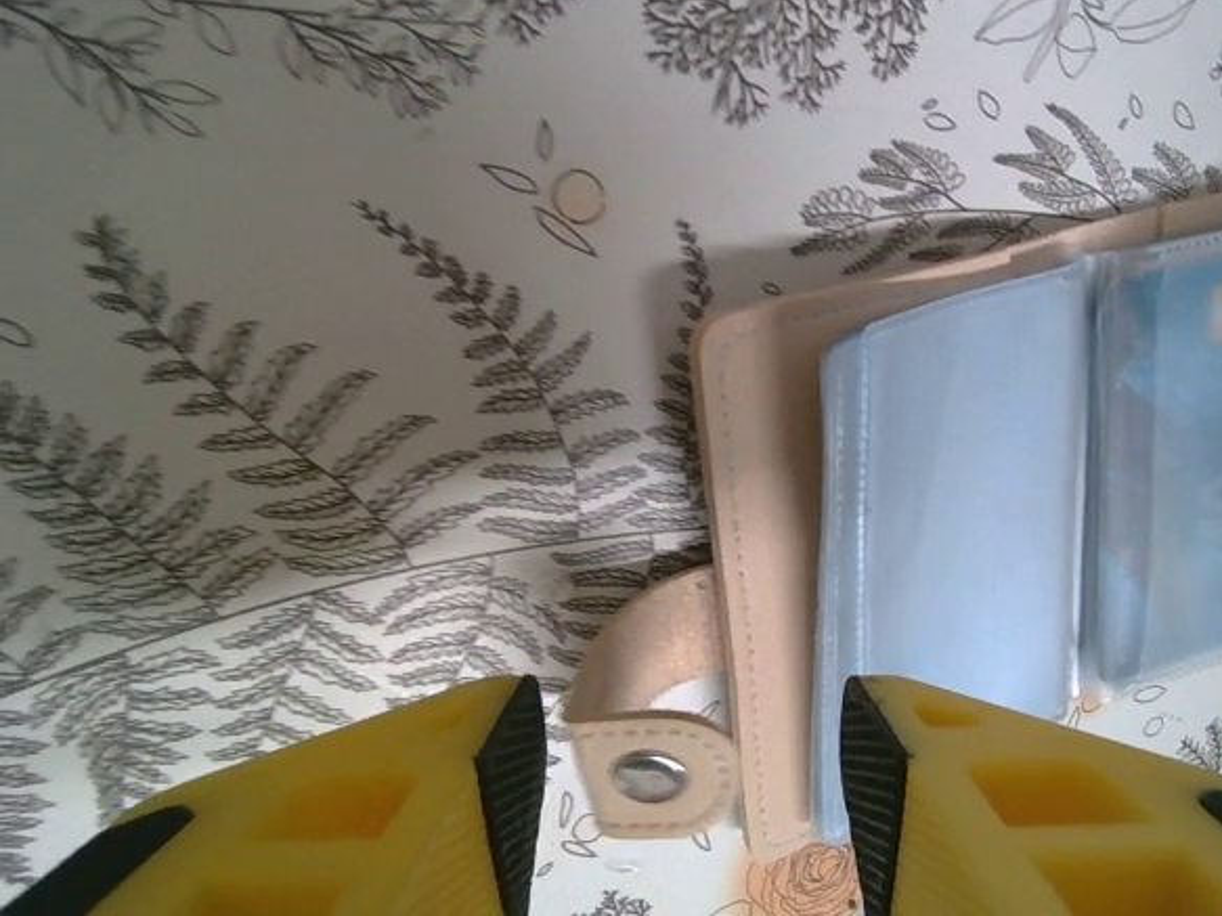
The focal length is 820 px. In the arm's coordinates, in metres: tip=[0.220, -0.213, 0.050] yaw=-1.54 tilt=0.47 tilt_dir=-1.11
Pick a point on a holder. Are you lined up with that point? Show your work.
Holder: pixel (766, 539)
Going straight down, the gripper lands at: (588, 578)
Offset right in the picture ≈ 0.028 m
Offset up in the picture ≈ 0.004 m
Picture right, in the arm's axes = (cos(yaw), sin(yaw)) = (cos(-1.54), sin(-1.54)) = (0.031, -1.000)
Picture up, in the arm's axes = (-sin(yaw), cos(yaw)) = (1.000, 0.031)
Move = offset right × picture right + offset up × picture up = 0.028 × (0.031, -1.000) + 0.004 × (1.000, 0.031) = (0.005, -0.028) m
New position = tip + move = (0.220, -0.213) + (0.005, -0.028) = (0.225, -0.241) m
Distance to move = √(0.005² + (-0.028)²) = 0.028 m
Lined up (within 0.02 m)? 0.028 ≥ 0.02, so no
